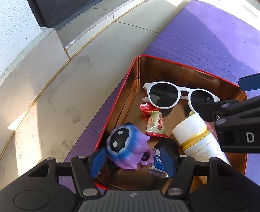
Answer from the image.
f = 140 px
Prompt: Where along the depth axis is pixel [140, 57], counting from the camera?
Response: 20.0 cm.

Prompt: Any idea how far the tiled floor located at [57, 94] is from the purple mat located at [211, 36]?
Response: 41.7 cm.

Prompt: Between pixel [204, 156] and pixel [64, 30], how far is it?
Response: 41.1 cm.

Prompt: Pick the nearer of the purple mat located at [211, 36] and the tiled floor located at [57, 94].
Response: The tiled floor.

